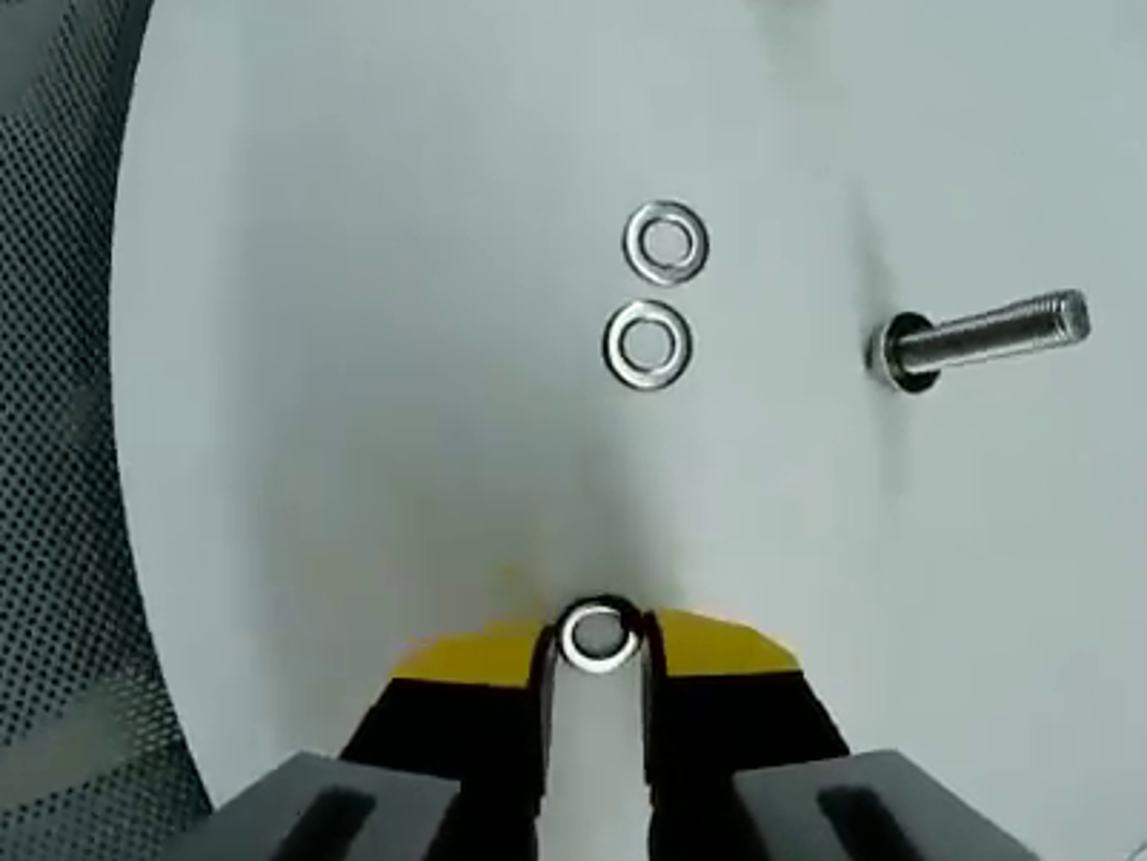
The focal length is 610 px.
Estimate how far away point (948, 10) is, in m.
0.154
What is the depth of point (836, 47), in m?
0.147
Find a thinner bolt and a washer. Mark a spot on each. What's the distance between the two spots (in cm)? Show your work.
Thinner bolt: at (913, 350), depth ~ 12.0 cm
Washer: at (665, 213), depth ~ 13.7 cm
Difference across the image ~ 6.4 cm
Depth difference = 13.7 - 12.0 = 1.7 cm
Straight-line distance = sqrt(difference across the image**2 + depth difference**2) = sqrt(6.4**2 + 1.7**2) = 6.6 cm
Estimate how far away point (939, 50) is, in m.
0.150
